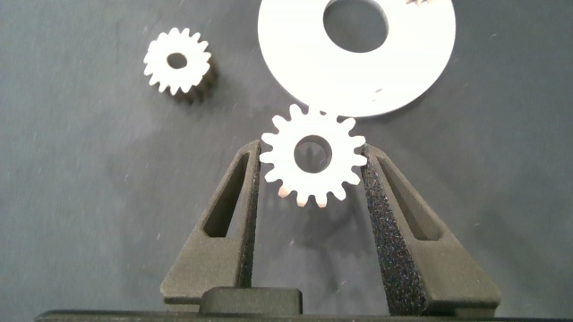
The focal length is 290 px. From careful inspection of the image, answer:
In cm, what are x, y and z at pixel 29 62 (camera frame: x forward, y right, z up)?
(21.0, -18.8, 7.2)

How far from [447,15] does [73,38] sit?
0.895 ft

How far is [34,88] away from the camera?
20.8 centimetres

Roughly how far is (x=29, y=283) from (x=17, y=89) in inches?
5.33

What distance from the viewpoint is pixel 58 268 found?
0.630 feet

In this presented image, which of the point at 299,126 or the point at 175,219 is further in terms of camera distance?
the point at 175,219

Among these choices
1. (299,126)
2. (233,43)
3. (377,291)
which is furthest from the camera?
(233,43)

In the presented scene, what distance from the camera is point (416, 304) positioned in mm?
69

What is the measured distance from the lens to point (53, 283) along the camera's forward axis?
19.1cm

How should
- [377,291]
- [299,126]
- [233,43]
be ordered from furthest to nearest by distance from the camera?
[233,43]
[377,291]
[299,126]

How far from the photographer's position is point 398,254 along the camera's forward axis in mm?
80

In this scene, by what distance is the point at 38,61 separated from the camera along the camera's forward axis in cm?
21.0

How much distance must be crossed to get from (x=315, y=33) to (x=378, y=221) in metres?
0.153

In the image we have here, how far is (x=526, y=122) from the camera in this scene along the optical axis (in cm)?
20.6

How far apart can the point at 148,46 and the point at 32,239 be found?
0.507 ft

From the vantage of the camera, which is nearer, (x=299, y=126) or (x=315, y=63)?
(x=299, y=126)

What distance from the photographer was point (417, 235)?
0.087 m

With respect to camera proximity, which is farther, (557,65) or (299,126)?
(557,65)

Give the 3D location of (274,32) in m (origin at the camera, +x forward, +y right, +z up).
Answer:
(0.205, -0.008, 0.091)

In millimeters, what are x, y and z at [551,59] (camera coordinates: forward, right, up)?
(212, 195, 75)

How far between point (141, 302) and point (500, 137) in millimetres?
272

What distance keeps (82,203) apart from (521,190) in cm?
30.3

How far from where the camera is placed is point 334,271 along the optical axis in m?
0.193
